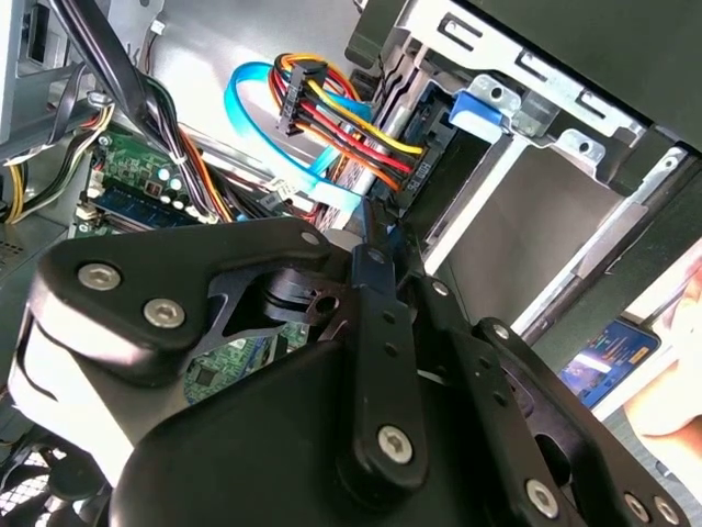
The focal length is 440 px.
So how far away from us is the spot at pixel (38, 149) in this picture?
8.6 inches.

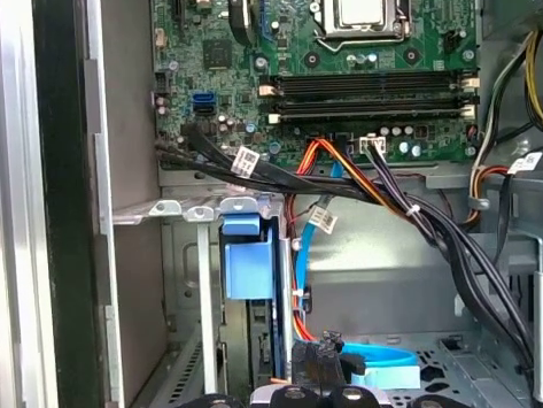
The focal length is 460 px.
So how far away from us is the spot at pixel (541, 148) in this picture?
13.2 inches.

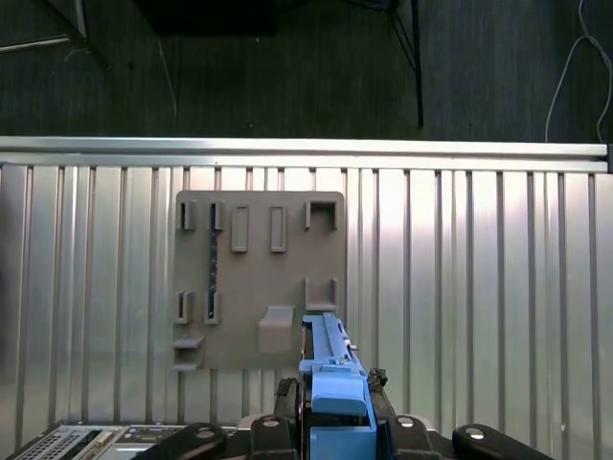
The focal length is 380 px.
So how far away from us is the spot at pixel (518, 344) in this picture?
18.5 inches.

